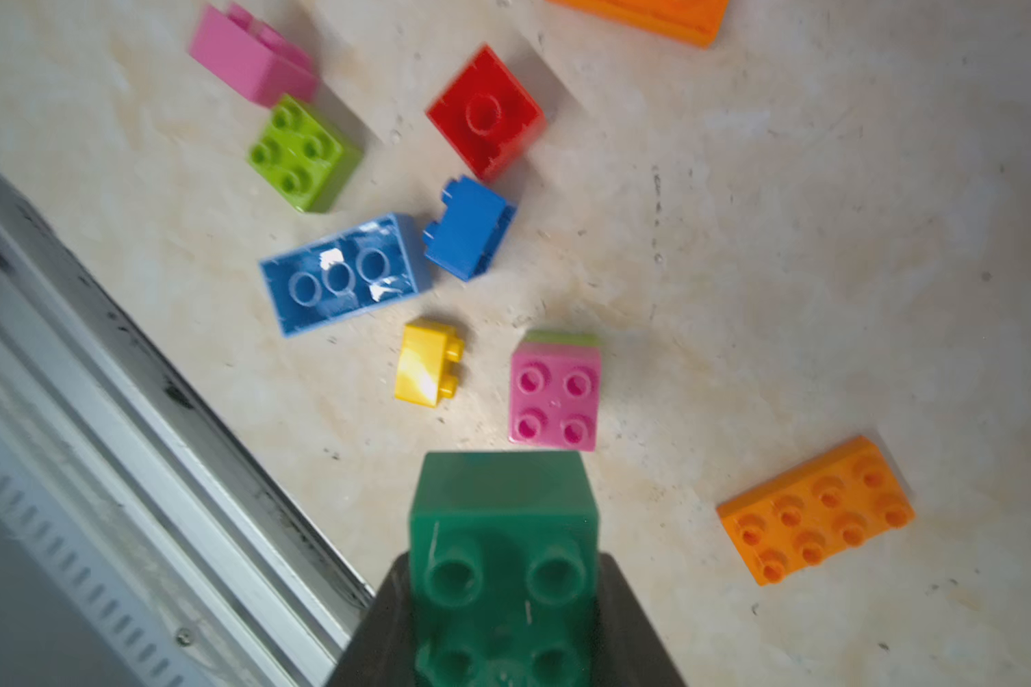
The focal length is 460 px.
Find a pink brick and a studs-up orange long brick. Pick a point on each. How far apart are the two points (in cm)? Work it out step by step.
Pink brick: pixel (237, 46), depth ≈ 17.4 cm
Studs-up orange long brick: pixel (812, 514), depth ≈ 17.8 cm
Difference in the image plane ≈ 27.6 cm
Depth difference = 17.8 - 17.4 = 0.4 cm
Distance = sqrt(difference in the image plane^2 + depth difference^2) = sqrt(27.6^2 + 0.4^2) = 27.6 cm
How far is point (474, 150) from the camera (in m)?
0.171
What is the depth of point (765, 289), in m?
0.179
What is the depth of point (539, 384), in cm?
16.0
